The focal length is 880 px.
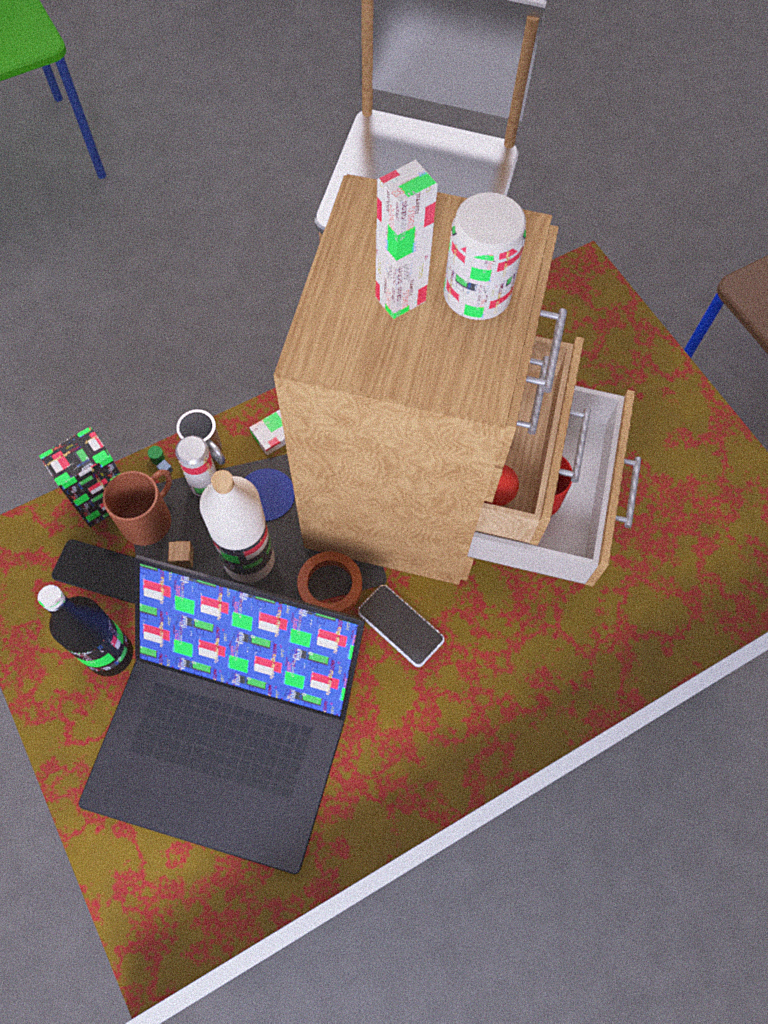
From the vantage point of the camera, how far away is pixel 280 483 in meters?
1.562

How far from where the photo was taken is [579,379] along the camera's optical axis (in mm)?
1668

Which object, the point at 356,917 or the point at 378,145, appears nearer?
the point at 356,917

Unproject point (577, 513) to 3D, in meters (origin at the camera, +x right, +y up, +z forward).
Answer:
(0.314, -0.002, 1.427)

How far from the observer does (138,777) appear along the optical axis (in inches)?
53.14

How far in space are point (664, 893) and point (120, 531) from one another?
1.442 meters

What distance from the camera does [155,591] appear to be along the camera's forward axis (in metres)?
1.324

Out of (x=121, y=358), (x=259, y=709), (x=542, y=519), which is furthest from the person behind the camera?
(x=121, y=358)

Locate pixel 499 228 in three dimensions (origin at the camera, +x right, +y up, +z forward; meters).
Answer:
(0.124, 0.305, 0.945)

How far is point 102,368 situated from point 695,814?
1947 mm

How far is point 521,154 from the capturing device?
286.3cm

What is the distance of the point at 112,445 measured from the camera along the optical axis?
2407 millimetres

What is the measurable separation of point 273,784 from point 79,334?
168.1 centimetres

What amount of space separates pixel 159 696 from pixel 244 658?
0.161 m

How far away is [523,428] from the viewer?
53.73 inches

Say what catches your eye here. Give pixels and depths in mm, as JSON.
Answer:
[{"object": "cube", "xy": [181, 554], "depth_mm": 1471}, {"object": "jar", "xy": [484, 255], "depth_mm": 951}]

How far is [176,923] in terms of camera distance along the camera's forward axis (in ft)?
4.201

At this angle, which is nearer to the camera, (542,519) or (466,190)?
(542,519)
